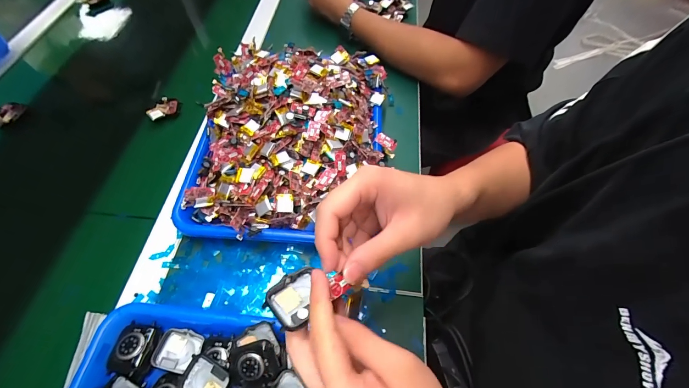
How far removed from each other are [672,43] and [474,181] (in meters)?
0.161

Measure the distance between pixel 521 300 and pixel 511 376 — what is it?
0.253 feet

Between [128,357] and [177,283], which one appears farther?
[177,283]

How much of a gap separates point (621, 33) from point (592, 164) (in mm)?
1938

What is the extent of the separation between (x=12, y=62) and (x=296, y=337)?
0.761 meters

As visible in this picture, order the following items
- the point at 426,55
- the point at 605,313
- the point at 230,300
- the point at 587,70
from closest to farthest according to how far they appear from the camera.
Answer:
the point at 605,313 → the point at 230,300 → the point at 426,55 → the point at 587,70

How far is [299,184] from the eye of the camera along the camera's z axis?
1.145 feet

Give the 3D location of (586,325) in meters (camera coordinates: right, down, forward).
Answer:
(0.187, 0.101, 0.238)

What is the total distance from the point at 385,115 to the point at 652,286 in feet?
1.300

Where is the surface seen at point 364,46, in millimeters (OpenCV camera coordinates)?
(36, -274, 574)

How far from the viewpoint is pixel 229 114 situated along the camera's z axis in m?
0.404

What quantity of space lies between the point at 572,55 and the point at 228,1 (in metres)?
1.625

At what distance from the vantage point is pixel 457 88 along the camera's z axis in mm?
497

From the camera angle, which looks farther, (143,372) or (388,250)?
(143,372)

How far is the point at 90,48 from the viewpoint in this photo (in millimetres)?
1112

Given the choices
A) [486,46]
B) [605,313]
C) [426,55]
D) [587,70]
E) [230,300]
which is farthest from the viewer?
[587,70]

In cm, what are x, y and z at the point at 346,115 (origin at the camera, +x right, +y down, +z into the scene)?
(0.2, -10.1, 39.9)

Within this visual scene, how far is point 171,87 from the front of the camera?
4.226 feet

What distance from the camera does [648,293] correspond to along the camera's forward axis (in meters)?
0.196

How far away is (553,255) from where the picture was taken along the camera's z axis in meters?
0.271

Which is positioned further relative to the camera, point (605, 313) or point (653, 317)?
point (605, 313)

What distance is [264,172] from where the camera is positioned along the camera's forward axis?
0.375 metres

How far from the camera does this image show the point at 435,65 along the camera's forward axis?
0.497 metres
